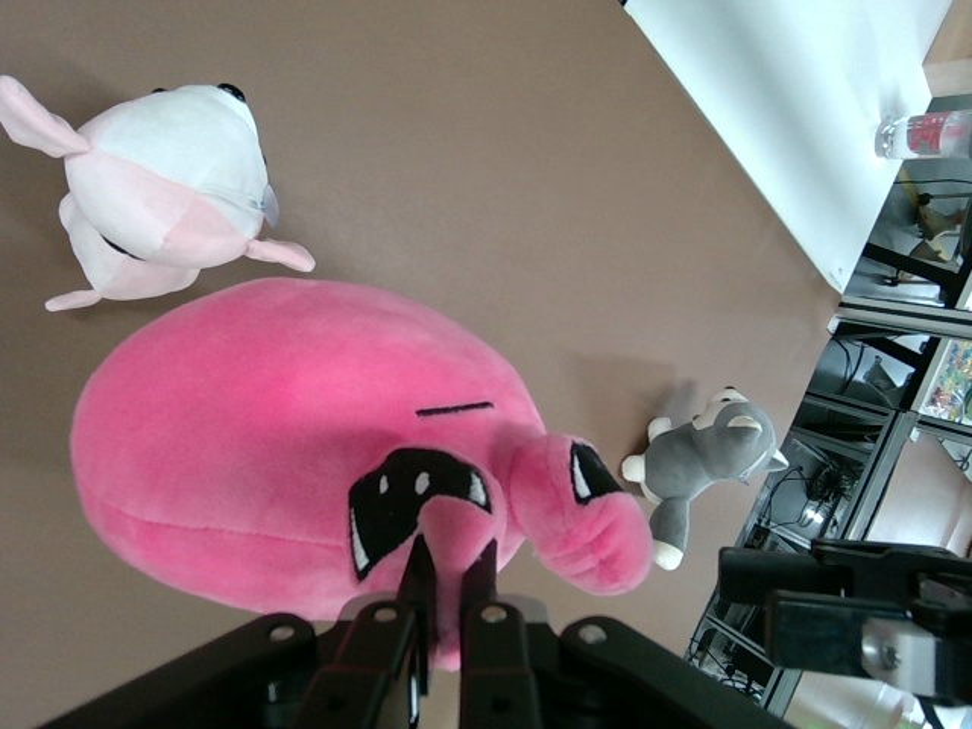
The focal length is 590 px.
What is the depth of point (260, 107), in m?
0.475
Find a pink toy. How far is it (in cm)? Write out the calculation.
Location: (268, 444)
Endpoints: (87, 384), (650, 546)
Apparent span = sqrt((650 - 87)^2 + (546 - 384)^2) = 586 px
True span: about 19.7 cm
Depth = focal length * true span / apparent span = 590 * 19.7 / 586 = 19.8 cm
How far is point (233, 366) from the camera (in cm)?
19.6
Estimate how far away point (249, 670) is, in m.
0.101
